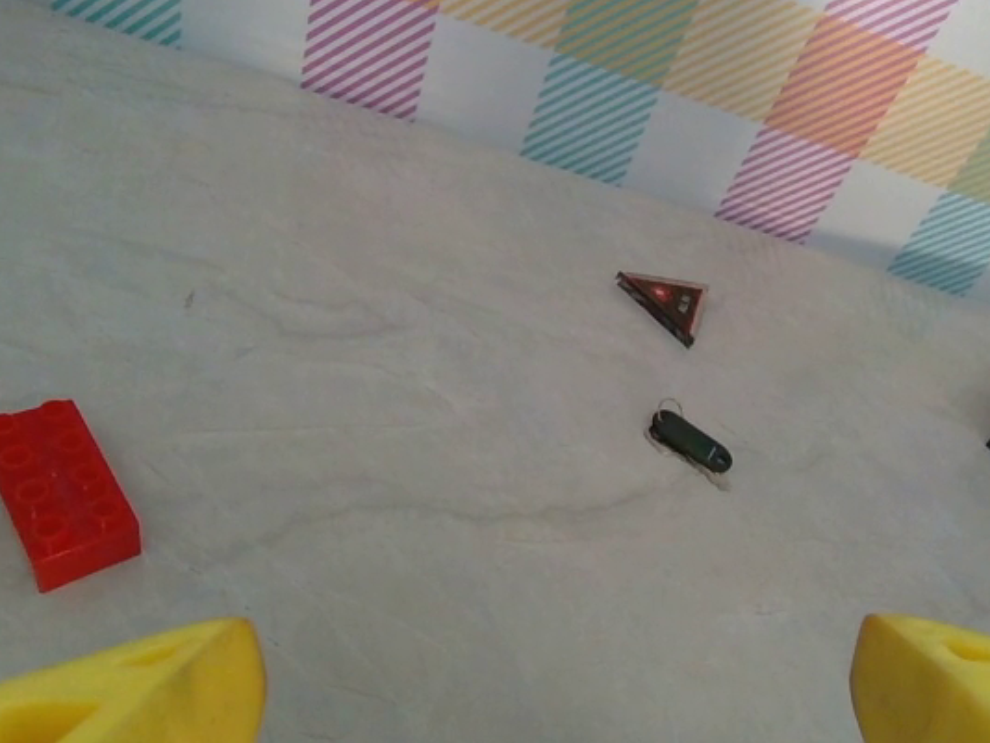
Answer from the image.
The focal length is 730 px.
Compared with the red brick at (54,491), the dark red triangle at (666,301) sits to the right in the photo.
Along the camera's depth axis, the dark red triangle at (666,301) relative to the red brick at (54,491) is farther.
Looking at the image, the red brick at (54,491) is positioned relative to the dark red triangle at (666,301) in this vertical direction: down.
